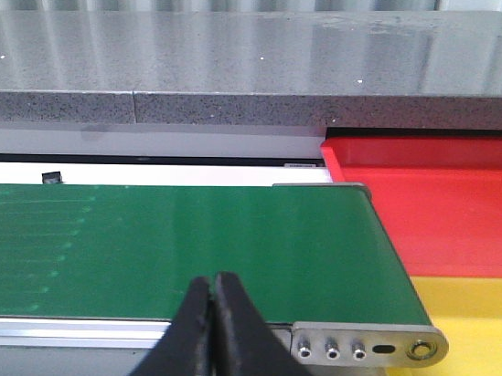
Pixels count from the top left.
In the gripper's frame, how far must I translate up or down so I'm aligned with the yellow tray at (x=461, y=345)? 13.9 cm down
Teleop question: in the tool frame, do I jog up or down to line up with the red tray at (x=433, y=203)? Down
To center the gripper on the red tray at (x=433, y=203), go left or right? Right
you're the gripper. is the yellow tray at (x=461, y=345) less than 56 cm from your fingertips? Yes
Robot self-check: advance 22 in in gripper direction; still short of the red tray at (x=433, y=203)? No
